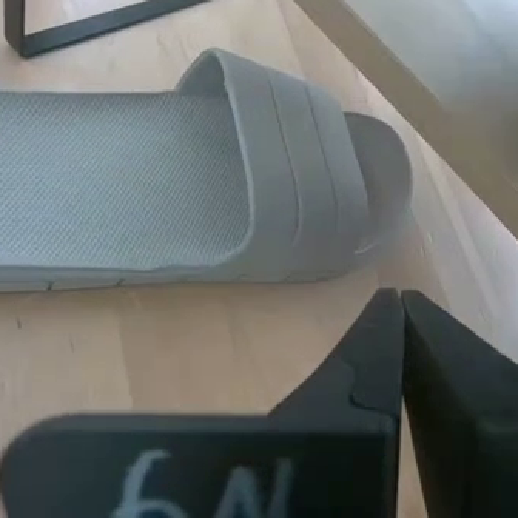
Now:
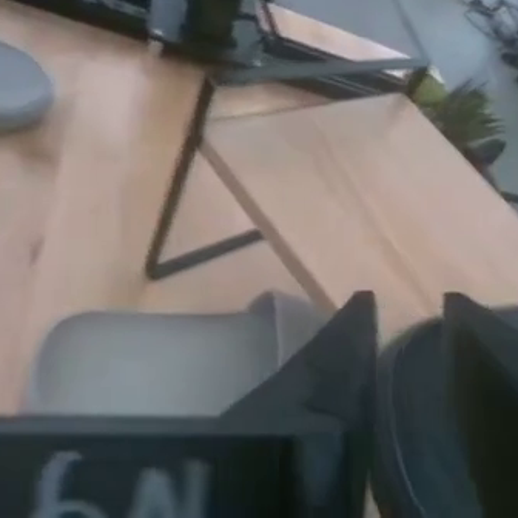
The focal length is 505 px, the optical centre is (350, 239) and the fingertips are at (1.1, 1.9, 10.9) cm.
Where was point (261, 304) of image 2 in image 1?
[198, 75]
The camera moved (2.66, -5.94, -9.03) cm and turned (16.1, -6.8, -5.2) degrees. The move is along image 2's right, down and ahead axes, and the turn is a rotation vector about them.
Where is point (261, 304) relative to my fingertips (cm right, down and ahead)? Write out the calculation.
Same point in image 1: (198, 75)
Lens distortion: small
With the camera's turn undone = (198, 75) rotated by (-16.1, 6.8, 5.2) degrees = (276, 215)
Parallax in y = 215 - 304 = -89 px
Pixels from centre = 215 - 239 = -24 px
Depth = (focal length * move down - pixels from centre * move ahead) / parallax = (505 * (-5.94) - (-24) * (-9.03)) / (-89) = (-2999.7 - 216.72) / (-89) = -3216.42 / (-89) = 36.1 cm
Right of the camera = (x - centre x) * depth / focal length = (261 - 350) * 36.1 / 505 = -6.4 cm
Down from the camera = (y - centre y) * depth / focal length = (304 - 239) * 36.1 / 505 = 4.6 cm
From the fingertips = (right, down, depth) - fingertips = (-6.4, 4.6, 36.1) - (1.1, 1.9, 10.9) = (-7.5, 2.7, 25.2) cm
Is that point where the fingertips would close? no
